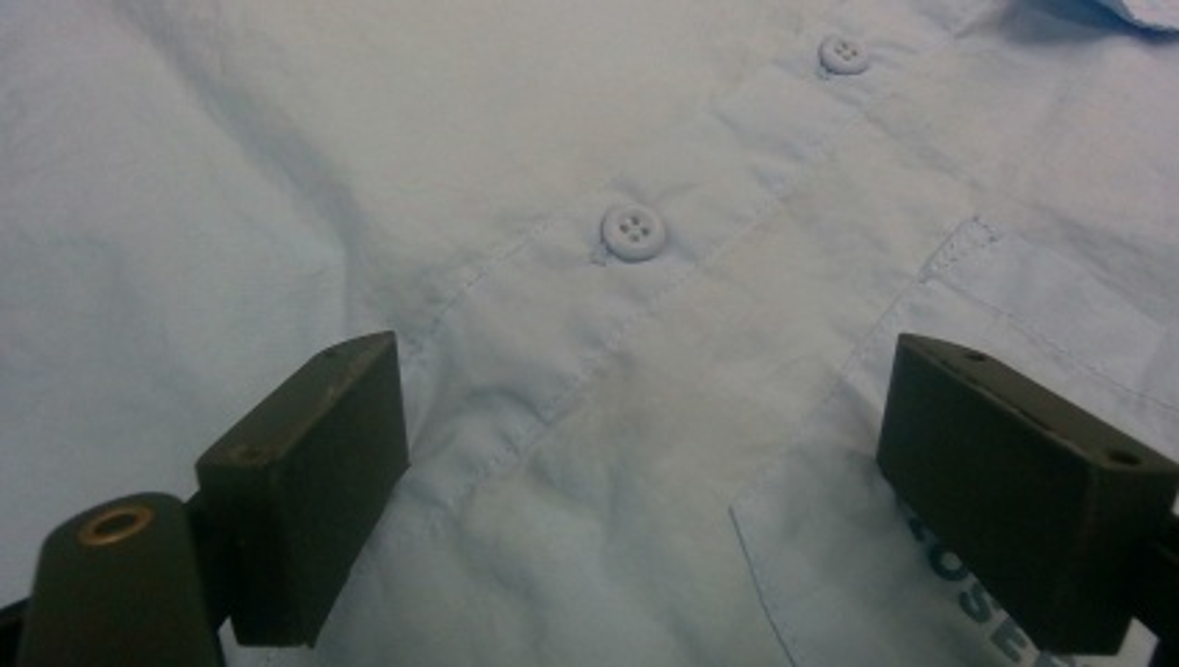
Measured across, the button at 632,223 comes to 13 millimeters.
